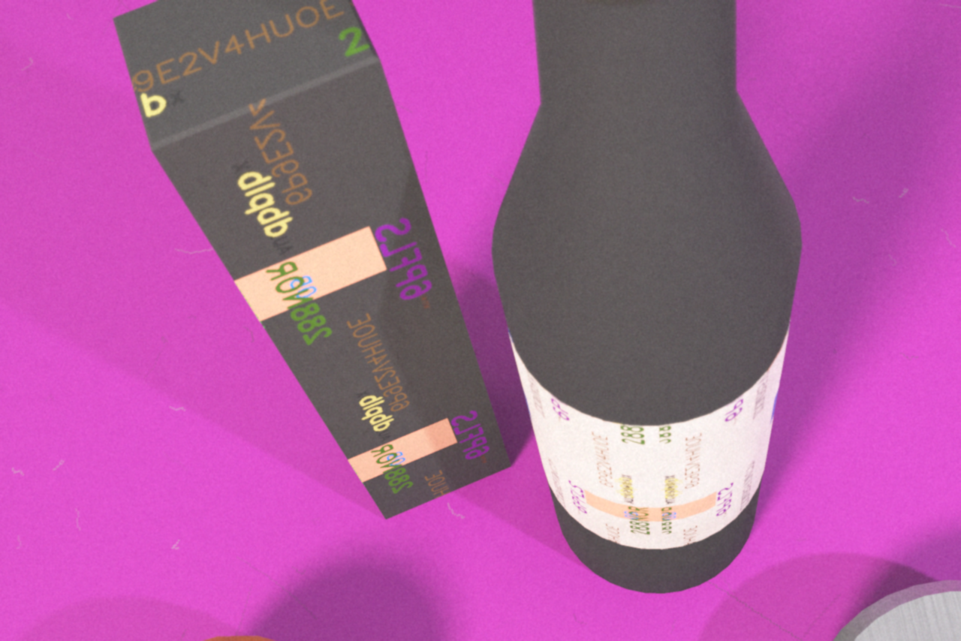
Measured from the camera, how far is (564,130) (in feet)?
0.574

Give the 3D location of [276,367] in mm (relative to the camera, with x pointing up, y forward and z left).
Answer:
(-16, 379, 69)

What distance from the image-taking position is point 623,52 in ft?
0.506

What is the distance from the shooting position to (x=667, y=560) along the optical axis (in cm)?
29.5

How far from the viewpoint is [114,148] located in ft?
1.446

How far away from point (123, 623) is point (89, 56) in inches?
9.71

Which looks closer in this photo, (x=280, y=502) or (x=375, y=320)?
(x=375, y=320)

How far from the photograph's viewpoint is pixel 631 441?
9.06 inches

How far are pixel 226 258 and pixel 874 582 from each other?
20.5 cm

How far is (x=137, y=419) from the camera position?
1.236ft

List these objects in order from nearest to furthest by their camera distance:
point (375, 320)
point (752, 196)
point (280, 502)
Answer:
point (752, 196)
point (375, 320)
point (280, 502)

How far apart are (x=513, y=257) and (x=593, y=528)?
10.7 cm

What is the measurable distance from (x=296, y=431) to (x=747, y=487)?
0.506ft

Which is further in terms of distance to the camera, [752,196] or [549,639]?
[549,639]

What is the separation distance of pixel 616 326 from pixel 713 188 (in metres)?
0.031

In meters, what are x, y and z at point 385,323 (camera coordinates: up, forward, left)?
(-0.001, 0.258, 0.022)

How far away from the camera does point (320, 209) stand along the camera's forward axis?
8.57 inches

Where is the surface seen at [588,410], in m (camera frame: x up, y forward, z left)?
(-0.018, 0.224, -0.022)

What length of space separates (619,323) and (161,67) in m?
0.093

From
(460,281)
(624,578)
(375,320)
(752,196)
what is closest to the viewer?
(752,196)

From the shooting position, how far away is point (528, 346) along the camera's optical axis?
219 mm

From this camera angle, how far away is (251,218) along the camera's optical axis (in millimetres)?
213
